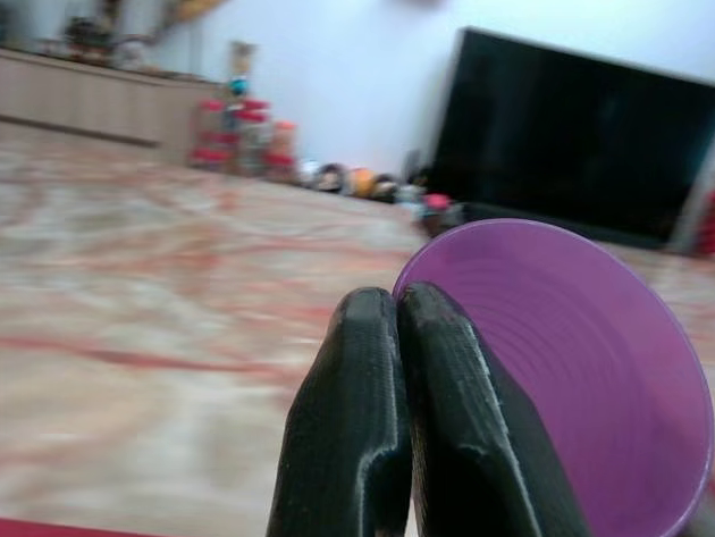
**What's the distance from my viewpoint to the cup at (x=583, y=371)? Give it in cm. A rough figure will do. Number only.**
12

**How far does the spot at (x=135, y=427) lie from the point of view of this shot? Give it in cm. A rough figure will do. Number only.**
28

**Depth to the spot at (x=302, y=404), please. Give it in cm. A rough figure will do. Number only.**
6

